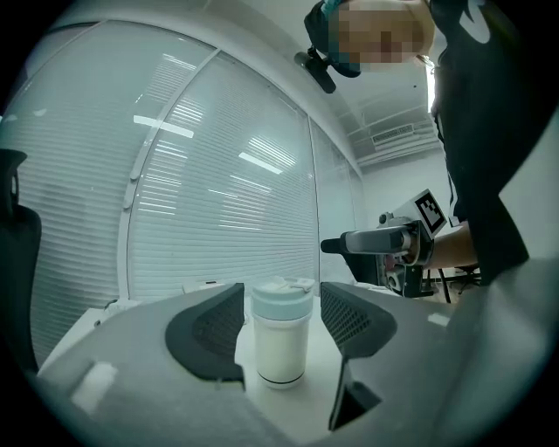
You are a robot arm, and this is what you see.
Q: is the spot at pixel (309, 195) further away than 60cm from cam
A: yes
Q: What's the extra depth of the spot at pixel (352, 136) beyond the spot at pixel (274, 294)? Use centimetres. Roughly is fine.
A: 238cm
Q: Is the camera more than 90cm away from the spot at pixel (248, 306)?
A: no
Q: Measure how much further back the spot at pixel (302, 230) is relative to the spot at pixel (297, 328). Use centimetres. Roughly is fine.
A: 75cm
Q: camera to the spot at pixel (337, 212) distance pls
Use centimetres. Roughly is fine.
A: 136cm
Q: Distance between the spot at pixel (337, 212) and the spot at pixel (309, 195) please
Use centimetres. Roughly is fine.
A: 54cm
